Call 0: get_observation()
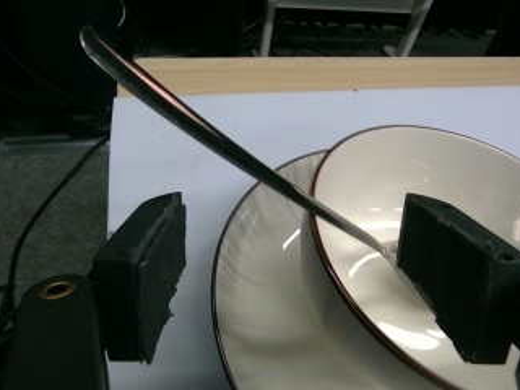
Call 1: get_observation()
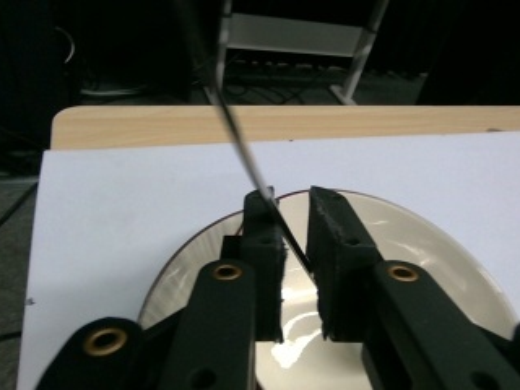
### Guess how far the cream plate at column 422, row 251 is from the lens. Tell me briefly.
Approximately 0.166 meters.

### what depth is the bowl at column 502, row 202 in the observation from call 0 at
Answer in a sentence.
It's about 0.155 meters away.

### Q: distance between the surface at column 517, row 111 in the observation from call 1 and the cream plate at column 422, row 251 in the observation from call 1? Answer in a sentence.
The distance is about 0.546 meters.

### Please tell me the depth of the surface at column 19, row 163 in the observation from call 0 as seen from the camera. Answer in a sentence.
The surface at column 19, row 163 in the observation from call 0 sits about 1.064 meters away.

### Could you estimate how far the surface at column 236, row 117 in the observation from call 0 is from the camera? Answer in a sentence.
I'd estimate 0.267 meters.

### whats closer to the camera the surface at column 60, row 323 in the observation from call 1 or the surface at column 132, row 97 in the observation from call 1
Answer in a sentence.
The surface at column 60, row 323 in the observation from call 1 is closest.

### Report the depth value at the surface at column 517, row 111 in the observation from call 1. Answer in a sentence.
It's roughly 0.562 meters from the lens.

